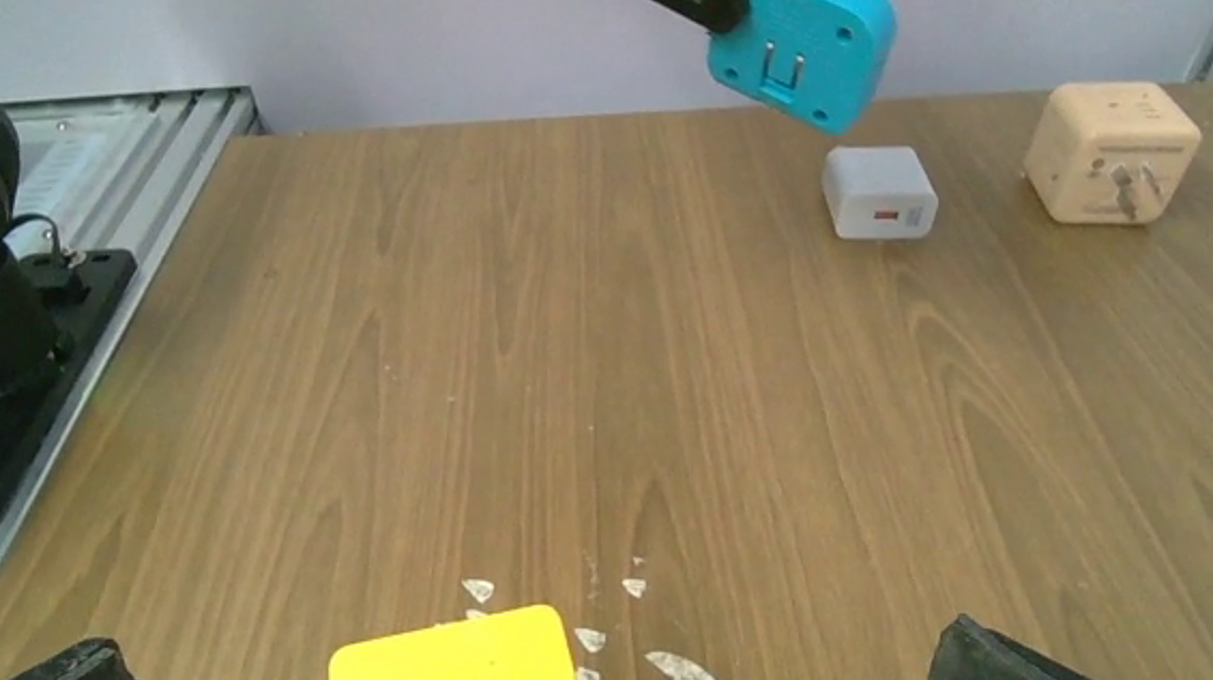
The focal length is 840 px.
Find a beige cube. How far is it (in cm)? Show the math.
Pixel: (1113, 151)
Endpoints: (1112, 84), (1112, 222)
Size in pixels = 222 − 84 = 138 px
Physical size ≈ 7.3 cm
Depth = focal length × physical size ÷ size in pixels = 840 × 7.3 ÷ 138 = 44.4 cm
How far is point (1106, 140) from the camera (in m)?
0.420
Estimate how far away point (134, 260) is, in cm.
48.5
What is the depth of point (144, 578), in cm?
33.2
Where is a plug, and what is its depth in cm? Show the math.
Pixel: (806, 54)
Endpoints: (747, 17), (881, 70)
Size in pixels = √((881 − 747)² + (70 − 17)²) = 144 px
Physical size ≈ 5.2 cm
Depth = focal length × physical size ÷ size in pixels = 840 × 5.2 ÷ 144 = 30.3 cm
